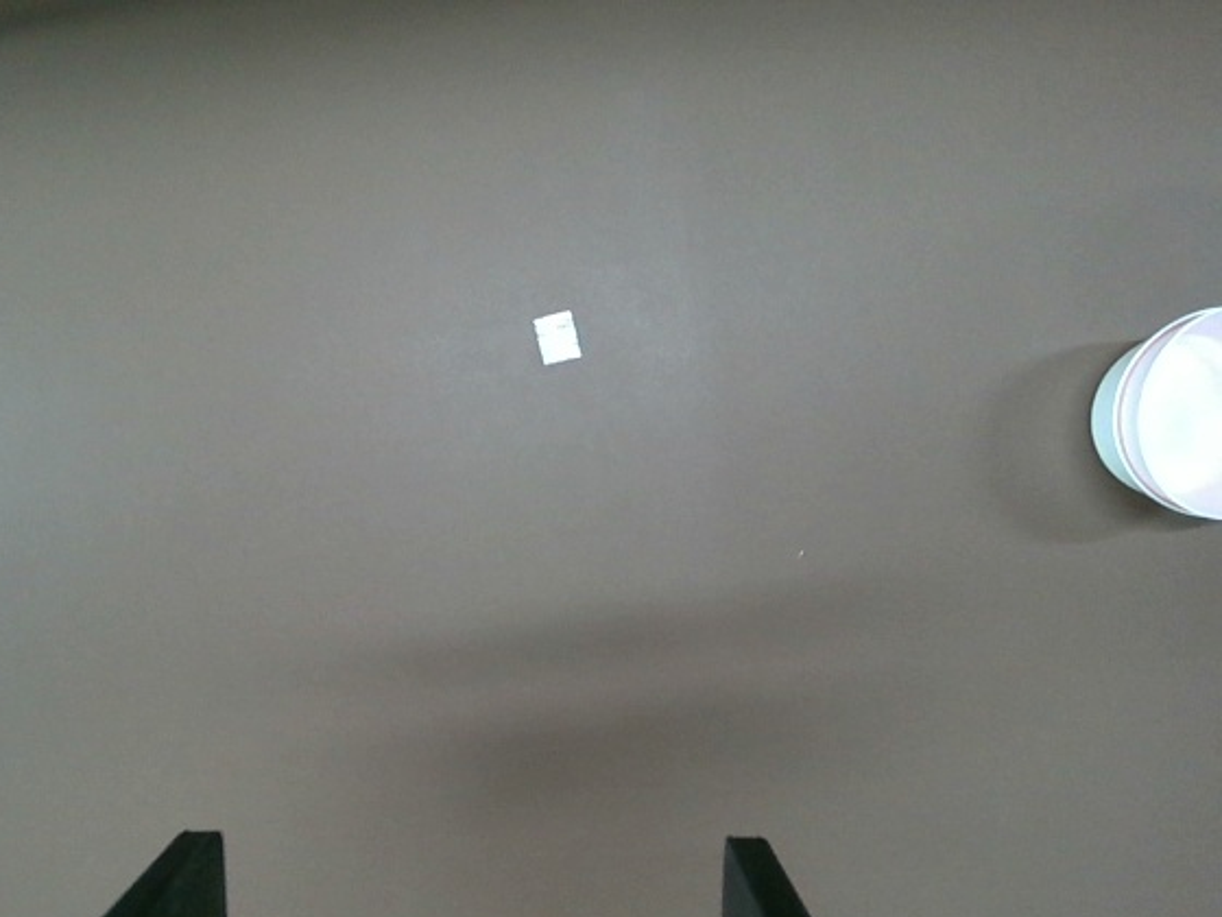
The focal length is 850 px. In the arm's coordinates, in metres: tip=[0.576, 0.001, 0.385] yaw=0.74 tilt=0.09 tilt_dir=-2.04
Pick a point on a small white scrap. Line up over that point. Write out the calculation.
Small white scrap: at (555, 328)
Spot straight below the gripper: (567, 555)
Offset right in the image ≈ -0.006 m
Offset up in the image ≈ 0.146 m
Image right, in the arm's axes = (cos(yaw), sin(yaw)) = (cos(0.74), sin(0.74)) = (0.738, 0.674)
Image up, in the arm's axes = (-sin(yaw), cos(yaw)) = (-0.674, 0.738)
Move = offset right * image right + offset up * image up = -0.006 * (0.738, 0.674) + 0.146 * (-0.674, 0.738) = (-0.103, 0.104) m
New position = tip + move = (0.576, 0.001) + (-0.103, 0.104) = (0.473, 0.105) m
Length of the move = sqrt((-0.103)^2 + 0.104^2) = 0.146 m
Lined up before the move (within 0.02 m)? 0.146 >= 0.02, so no
